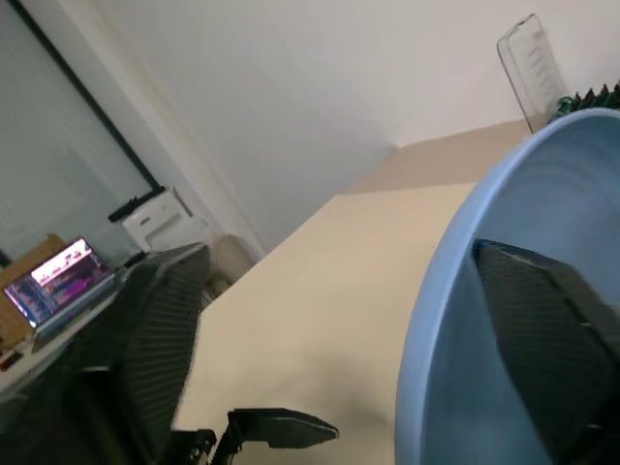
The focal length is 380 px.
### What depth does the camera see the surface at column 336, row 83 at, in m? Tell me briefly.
The depth of the surface at column 336, row 83 is 0.835 metres.

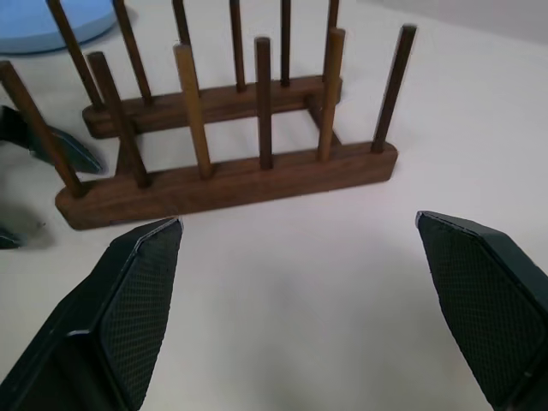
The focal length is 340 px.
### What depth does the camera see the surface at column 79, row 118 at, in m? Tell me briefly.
The depth of the surface at column 79, row 118 is 0.288 metres.

